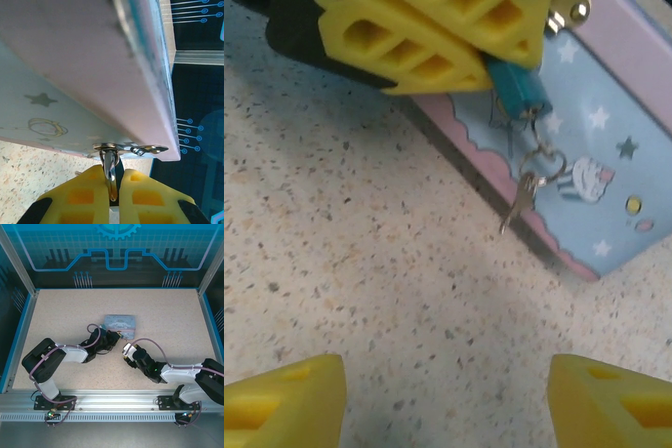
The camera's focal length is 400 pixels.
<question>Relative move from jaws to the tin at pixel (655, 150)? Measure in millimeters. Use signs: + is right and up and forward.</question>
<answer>[+68, +37, +59]</answer>
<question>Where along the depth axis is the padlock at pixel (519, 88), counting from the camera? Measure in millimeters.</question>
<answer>114</answer>
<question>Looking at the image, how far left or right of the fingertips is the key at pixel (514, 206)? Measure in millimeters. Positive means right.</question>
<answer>+28</answer>
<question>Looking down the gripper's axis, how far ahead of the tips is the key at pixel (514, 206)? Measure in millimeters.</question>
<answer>80</answer>
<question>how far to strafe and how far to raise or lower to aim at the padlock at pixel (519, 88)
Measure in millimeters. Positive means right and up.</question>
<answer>[+21, +57]</answer>
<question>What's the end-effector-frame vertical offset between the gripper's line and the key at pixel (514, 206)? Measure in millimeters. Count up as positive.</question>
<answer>+8</answer>
